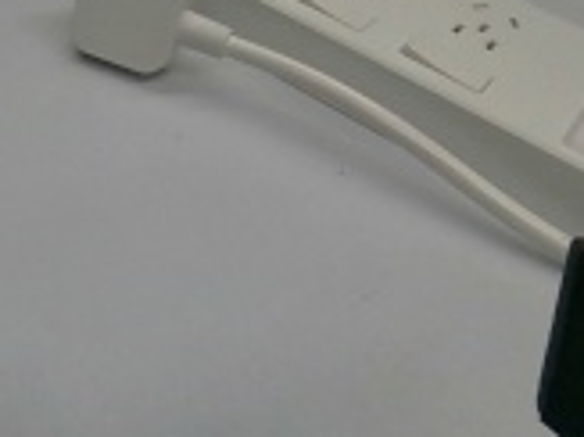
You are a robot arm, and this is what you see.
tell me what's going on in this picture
a white power strip lies on a pale grey surface next to a white cable, with a dark object poking in at the right edge.
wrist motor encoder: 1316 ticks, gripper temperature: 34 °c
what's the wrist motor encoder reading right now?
1316 ticks
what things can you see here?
a power strip, a white cable with a white block on its end, and a dark object
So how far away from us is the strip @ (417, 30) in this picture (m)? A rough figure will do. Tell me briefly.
I'd estimate 0.29 metres.
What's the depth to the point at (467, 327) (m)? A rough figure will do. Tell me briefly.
Estimated at 0.23 metres.
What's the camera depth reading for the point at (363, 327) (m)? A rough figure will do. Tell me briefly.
About 0.22 metres from the camera.
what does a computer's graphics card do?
it handles drawing images and video so they can be shown on the screen.
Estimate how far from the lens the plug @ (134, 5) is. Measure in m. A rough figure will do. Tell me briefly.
It's about 0.26 metres away.
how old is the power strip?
can't tell from a photo
